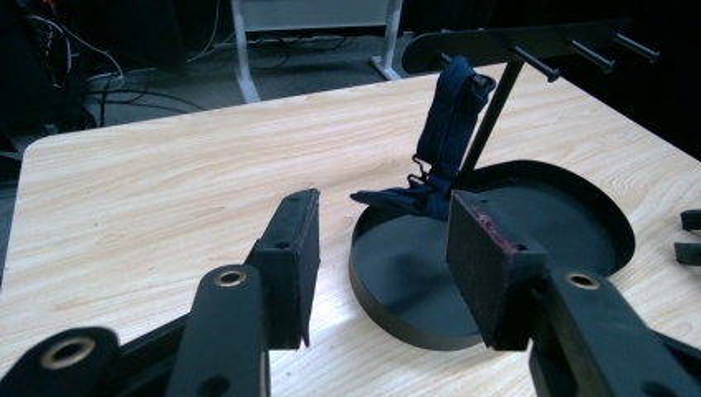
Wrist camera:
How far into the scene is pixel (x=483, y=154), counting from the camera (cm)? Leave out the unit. 46.7
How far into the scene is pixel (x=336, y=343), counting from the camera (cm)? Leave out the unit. 28.2
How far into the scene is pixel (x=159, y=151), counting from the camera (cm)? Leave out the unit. 41.2
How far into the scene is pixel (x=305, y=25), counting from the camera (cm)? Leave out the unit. 164.5
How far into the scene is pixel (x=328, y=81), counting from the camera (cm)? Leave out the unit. 181.9
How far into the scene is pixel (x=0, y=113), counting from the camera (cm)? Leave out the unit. 120.3
